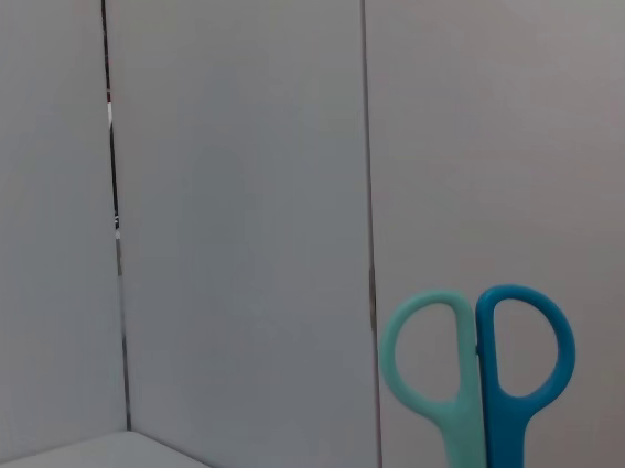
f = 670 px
distance from camera to the spot at pixel x=566, y=95? Tell me briefly. Answer: Looks like 36.8 centimeters.
How far is the spot at pixel x=323, y=219 beyond the spot at pixel x=431, y=14 as seen from the camera? Answer in a sentence. Answer: The spot at pixel x=323, y=219 sits 9.0 centimeters further back.
closer to camera: the spot at pixel x=232, y=193 or the spot at pixel x=71, y=8? Answer in a sentence. Answer: Pretty sure it's the spot at pixel x=232, y=193.
